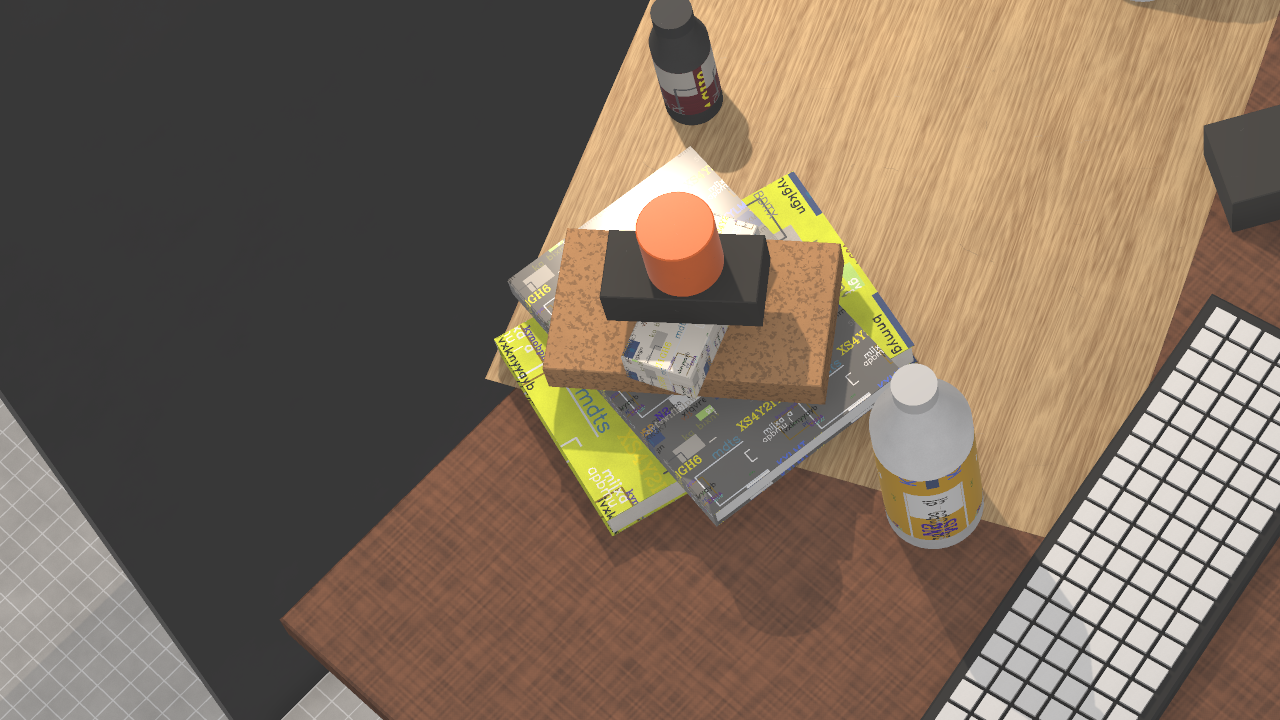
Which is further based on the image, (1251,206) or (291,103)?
(291,103)

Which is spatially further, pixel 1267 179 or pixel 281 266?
pixel 281 266

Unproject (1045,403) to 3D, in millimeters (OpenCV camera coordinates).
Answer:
(280, 30, 2325)

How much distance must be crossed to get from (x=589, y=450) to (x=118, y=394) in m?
0.461

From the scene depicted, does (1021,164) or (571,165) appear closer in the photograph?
(1021,164)

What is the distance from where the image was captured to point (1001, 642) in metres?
2.232

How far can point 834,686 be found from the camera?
225.4 centimetres

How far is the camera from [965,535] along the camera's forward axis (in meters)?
2.285

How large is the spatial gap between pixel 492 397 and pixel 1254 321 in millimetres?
946

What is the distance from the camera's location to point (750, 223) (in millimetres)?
2302

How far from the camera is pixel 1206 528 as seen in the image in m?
2.247

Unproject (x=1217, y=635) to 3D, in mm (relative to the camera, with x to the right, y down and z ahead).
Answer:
(382, 182, 2230)

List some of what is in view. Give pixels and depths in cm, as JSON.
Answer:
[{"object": "bottle", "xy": [684, 63], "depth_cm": 239.6}, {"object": "cylinder", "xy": [680, 244], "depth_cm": 220.4}]

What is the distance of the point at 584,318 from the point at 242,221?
1.262 feet

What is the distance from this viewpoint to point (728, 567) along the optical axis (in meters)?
2.305

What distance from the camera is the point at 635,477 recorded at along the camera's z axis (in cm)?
231.7

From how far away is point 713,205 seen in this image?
238.3 centimetres
